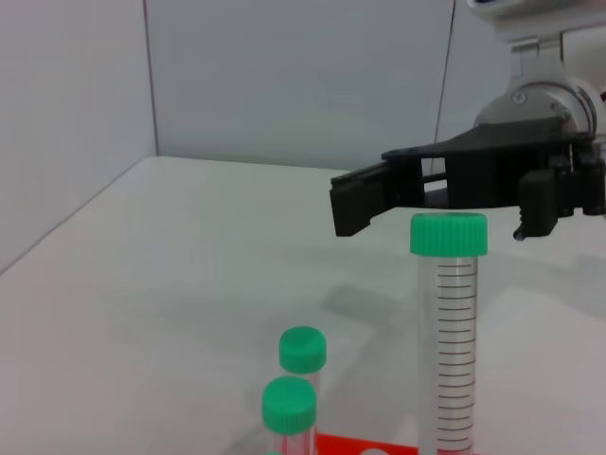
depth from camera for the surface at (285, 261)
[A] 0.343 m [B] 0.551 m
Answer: [B]
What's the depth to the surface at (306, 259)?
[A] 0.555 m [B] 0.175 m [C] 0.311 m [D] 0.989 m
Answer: [A]
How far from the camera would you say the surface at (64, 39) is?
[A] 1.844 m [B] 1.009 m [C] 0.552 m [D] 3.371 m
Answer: [C]
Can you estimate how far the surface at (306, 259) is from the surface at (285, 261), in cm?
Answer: 2.0 cm
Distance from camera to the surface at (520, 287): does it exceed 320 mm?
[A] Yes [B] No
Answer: [A]
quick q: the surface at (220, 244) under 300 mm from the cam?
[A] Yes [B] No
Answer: [B]
